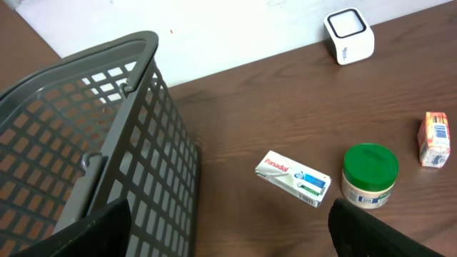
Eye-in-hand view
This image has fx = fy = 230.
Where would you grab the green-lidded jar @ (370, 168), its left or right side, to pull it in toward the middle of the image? left
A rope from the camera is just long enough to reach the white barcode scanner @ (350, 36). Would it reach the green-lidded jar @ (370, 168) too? yes
